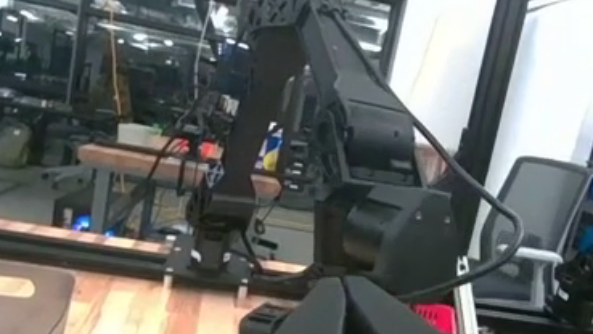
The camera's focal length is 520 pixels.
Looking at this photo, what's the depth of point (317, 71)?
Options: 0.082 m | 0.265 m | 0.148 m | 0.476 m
0.476 m
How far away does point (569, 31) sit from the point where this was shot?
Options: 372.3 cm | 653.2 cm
372.3 cm
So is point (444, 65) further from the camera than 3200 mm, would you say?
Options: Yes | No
Yes
